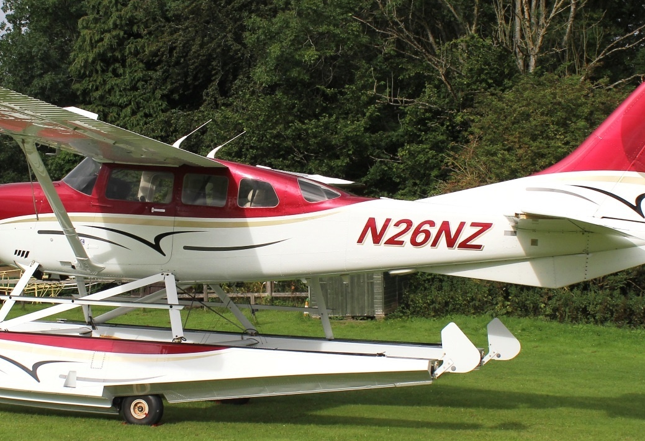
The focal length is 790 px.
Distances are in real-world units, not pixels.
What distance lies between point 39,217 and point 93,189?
2.70 ft

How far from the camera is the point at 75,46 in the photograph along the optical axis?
37580 millimetres

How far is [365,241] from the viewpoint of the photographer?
942cm

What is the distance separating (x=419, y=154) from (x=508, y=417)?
1779 centimetres

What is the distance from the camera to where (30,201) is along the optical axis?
10.0m

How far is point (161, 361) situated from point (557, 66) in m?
23.7

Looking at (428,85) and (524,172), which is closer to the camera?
(524,172)

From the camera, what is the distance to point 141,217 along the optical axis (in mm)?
9722

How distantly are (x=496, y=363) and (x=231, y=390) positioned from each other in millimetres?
7025

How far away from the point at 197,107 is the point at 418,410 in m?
28.0

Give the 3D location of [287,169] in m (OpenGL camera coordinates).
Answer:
(-1.28, 1.83, -28.30)

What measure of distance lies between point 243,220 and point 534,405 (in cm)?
459

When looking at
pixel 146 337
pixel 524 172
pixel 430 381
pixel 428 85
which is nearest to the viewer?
pixel 430 381

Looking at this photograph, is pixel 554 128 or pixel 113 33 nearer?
pixel 554 128

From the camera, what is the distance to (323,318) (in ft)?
35.7

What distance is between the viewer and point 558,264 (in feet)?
30.3

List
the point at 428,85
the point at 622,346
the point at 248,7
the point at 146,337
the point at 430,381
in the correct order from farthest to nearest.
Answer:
the point at 248,7 > the point at 428,85 > the point at 622,346 > the point at 146,337 > the point at 430,381

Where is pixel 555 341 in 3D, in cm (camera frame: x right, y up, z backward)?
(515, -270, -1777)

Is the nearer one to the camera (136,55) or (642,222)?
(642,222)

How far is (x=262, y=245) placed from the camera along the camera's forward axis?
9.63 metres

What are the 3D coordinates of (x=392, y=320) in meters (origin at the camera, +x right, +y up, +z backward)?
(1.82, -2.62, -20.77)

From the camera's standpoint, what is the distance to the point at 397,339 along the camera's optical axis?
55.6 feet

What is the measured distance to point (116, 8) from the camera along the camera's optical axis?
3631 centimetres
